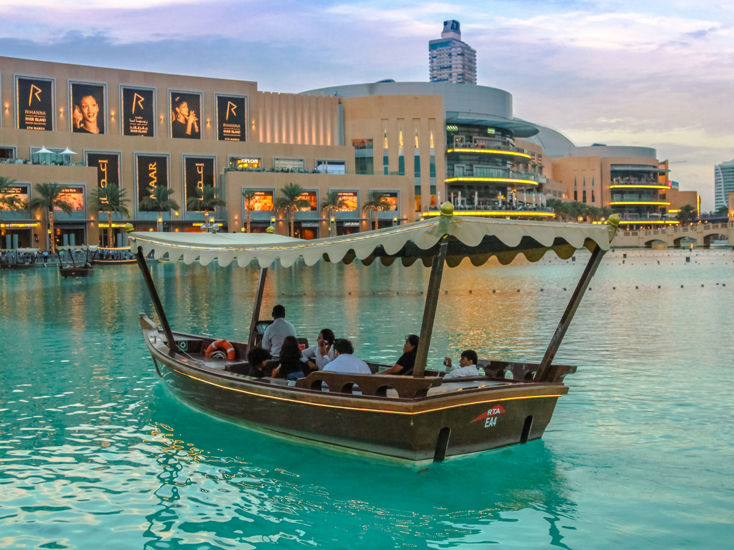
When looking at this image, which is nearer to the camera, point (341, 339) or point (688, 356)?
point (341, 339)

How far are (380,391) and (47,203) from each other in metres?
73.4

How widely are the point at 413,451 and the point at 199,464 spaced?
272 cm

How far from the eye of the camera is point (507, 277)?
44.9 metres

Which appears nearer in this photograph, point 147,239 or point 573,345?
point 147,239

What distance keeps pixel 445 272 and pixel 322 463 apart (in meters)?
44.4

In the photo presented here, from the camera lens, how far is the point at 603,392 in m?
12.4

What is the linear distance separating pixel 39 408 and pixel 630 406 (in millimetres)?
9288

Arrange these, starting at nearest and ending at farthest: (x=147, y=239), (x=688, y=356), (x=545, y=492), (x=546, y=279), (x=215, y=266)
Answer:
(x=545, y=492)
(x=147, y=239)
(x=688, y=356)
(x=546, y=279)
(x=215, y=266)

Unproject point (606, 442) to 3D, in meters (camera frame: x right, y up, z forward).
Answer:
(3.09, -2.16, 9.58)

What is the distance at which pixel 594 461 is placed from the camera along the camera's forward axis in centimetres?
887

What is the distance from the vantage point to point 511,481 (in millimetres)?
8328

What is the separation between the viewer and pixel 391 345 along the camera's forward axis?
1798 centimetres

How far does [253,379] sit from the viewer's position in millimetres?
9852

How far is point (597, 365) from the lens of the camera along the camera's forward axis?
48.9ft

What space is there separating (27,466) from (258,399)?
2.84 meters

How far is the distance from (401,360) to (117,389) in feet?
21.0

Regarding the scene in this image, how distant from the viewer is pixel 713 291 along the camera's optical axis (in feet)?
108

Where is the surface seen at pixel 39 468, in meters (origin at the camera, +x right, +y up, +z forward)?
(-3.91, -2.31, 8.92)

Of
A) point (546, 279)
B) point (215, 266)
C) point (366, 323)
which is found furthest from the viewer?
point (215, 266)

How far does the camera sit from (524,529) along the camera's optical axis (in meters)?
7.06

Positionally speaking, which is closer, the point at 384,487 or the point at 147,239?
the point at 384,487

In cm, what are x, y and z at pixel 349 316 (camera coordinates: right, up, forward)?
(-56, -136, 2455)
